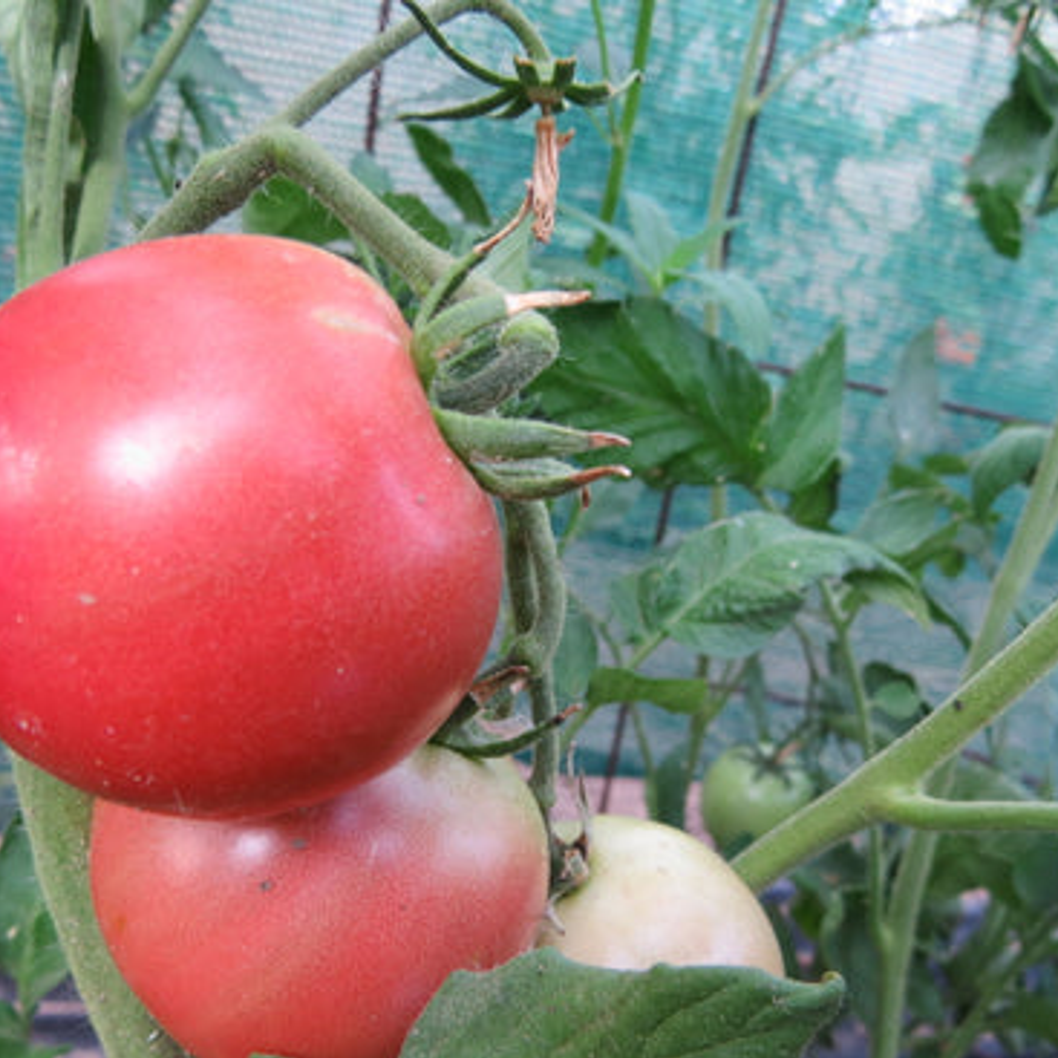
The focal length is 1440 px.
Tell me: the pale green unripe tomato at x=658, y=903 or the smaller pink tomato at x=321, y=915, which is nearer the camera?
[1] the smaller pink tomato [2] the pale green unripe tomato
[1]
The green leaf at x=739, y=583 is how far from the camera?
[1] 70.6 cm [2] 25.1 cm [3] 50.0 cm [4] 35.4 cm
[4]
